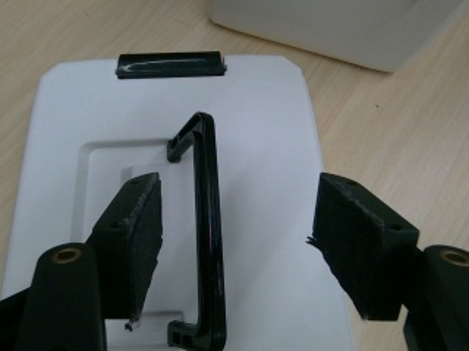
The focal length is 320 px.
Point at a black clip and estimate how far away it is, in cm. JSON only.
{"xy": [170, 65], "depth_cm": 20.2}
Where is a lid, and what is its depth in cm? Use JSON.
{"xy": [267, 110], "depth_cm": 19.6}
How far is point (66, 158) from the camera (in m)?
0.18
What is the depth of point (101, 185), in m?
0.18
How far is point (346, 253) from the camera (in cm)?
8.5
